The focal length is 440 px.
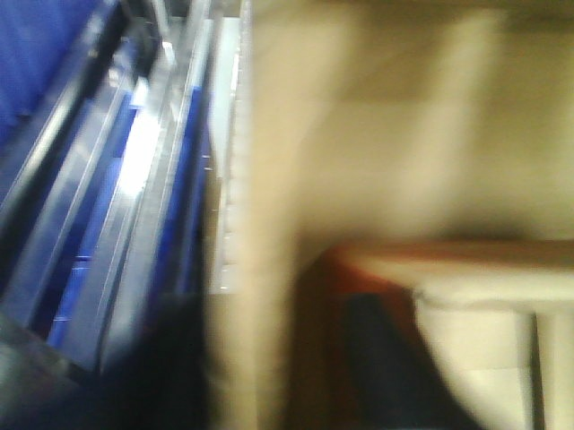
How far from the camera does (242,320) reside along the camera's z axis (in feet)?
0.659

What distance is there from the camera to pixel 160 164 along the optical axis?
0.427 meters

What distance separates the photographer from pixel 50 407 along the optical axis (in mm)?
64

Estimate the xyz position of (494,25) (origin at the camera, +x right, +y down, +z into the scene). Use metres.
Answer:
(0.140, -0.109, 0.286)

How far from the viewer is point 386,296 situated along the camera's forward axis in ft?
0.453

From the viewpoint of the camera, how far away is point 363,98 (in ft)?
0.913

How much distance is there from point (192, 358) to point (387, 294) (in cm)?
7.3

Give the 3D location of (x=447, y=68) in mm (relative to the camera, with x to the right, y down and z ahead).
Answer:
(109, -81, 284)

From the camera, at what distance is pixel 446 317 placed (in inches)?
5.34

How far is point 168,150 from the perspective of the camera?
1.446ft

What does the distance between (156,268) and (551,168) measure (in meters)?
0.289

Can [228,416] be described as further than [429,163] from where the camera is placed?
No

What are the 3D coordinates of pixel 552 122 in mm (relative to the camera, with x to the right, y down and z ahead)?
(182, -48, 293)

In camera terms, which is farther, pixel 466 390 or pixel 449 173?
pixel 449 173

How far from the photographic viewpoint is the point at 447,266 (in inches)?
6.18

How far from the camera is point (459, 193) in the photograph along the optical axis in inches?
11.24

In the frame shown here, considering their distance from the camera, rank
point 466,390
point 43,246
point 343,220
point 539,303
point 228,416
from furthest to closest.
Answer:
point 43,246 → point 343,220 → point 466,390 → point 539,303 → point 228,416

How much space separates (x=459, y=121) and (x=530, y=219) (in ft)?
0.260

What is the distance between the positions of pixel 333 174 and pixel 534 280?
0.142 meters

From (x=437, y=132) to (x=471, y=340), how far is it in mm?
147

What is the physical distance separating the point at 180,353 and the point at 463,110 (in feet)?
0.846

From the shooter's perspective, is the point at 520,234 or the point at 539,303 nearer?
the point at 539,303

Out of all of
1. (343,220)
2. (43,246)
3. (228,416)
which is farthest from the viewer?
(43,246)
